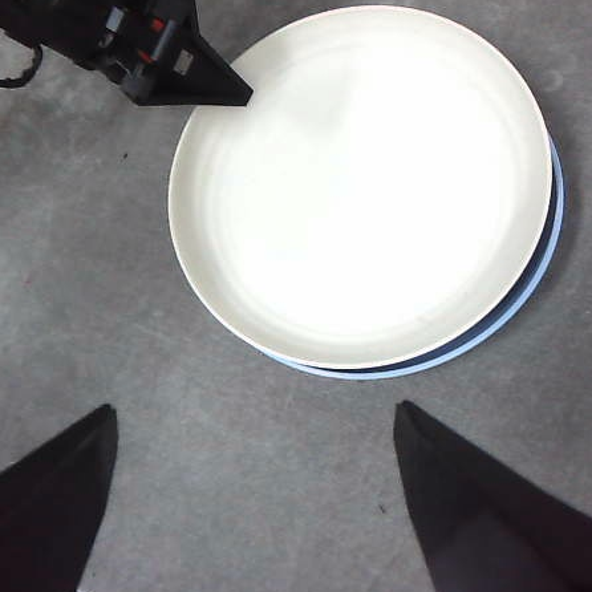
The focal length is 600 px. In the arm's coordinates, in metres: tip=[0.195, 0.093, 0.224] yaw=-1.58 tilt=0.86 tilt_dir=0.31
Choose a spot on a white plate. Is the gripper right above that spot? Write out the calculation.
White plate: at (357, 182)
Going straight down, the gripper lands at: (393, 502)
Offset right in the image ~ -0.003 m
Offset up in the image ~ 0.174 m
Image right, in the arm's axes = (cos(yaw), sin(yaw)) = (cos(-1.58), sin(-1.58)) = (-0.009, -1.000)
Image up, in the arm's axes = (-sin(yaw), cos(yaw)) = (1.000, -0.009)
Move = offset right * image right + offset up * image up = -0.003 * (-0.009, -1.000) + 0.174 * (1.000, -0.009) = (0.174, 0.001) m
Goal = tip + move = (0.195, 0.093) + (0.174, 0.001) = (0.369, 0.094) m
Length of the move = sqrt(0.174**2 + 0.001**2) = 0.174 m
Lined up (within 0.02 m)? 0.174 >= 0.02, so no
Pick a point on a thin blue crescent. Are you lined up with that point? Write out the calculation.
Thin blue crescent: at (539, 271)
Going straight down, the gripper lands at: (393, 502)
Offset right in the image ~ 0.082 m
Offset up in the image ~ 0.105 m
Image right, in the arm's axes = (cos(yaw), sin(yaw)) = (cos(-1.58), sin(-1.58)) = (-0.009, -1.000)
Image up, in the arm's axes = (-sin(yaw), cos(yaw)) = (1.000, -0.009)
Move = offset right * image right + offset up * image up = 0.082 * (-0.009, -1.000) + 0.105 * (1.000, -0.009) = (0.104, -0.083) m
Goal = tip + move = (0.195, 0.093) + (0.104, -0.083) = (0.299, 0.010) m
Length of the move = sqrt(0.104**2 + (-0.083)**2) = 0.133 m
Lined up (within 0.02 m)? 0.133 >= 0.02, so no
